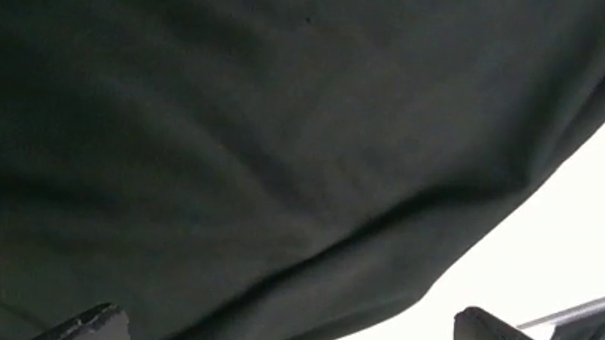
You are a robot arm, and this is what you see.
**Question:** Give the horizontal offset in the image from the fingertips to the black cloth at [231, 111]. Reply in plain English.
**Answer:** I need to move sideways to line up with the black cloth at [231, 111], and the move is 0.021 m to the left.

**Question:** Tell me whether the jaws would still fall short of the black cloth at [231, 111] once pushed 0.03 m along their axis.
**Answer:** yes

